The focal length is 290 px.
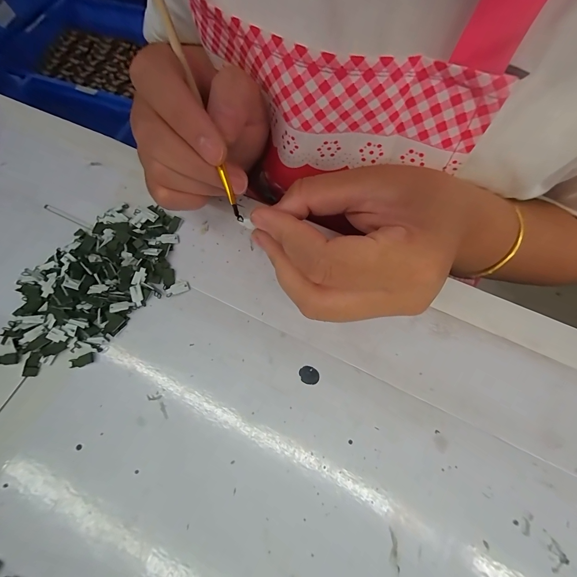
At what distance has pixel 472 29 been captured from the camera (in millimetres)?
119

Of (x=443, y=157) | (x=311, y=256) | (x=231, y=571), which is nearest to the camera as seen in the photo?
(x=311, y=256)

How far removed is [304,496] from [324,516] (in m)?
0.013

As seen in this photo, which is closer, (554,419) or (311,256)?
(311,256)

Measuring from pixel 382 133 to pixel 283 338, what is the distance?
0.422ft

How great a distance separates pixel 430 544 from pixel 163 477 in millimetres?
137

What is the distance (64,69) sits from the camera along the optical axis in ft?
2.883

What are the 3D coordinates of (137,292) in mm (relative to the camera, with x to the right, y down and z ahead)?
(-98, 2, 186)

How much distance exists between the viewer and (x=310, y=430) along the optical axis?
157 mm

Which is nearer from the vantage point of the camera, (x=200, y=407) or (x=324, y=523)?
(x=324, y=523)

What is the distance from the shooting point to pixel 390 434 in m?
0.153

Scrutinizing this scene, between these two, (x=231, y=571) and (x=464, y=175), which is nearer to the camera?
(x=231, y=571)

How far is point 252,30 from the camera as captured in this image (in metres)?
0.133

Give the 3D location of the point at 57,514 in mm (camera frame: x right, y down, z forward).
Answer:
(-121, 118, 150)

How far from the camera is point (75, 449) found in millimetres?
160

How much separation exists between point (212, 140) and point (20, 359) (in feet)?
0.573

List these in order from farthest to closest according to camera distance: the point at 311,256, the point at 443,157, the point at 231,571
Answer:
the point at 443,157
the point at 231,571
the point at 311,256

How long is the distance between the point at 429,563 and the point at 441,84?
222 millimetres

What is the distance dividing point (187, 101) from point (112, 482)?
0.195 meters

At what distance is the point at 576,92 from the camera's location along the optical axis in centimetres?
12.7

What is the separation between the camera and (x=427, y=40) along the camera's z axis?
0.460ft

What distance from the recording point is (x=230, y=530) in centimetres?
14.2

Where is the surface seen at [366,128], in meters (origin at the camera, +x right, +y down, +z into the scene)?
(0.042, -0.086, 0.154)
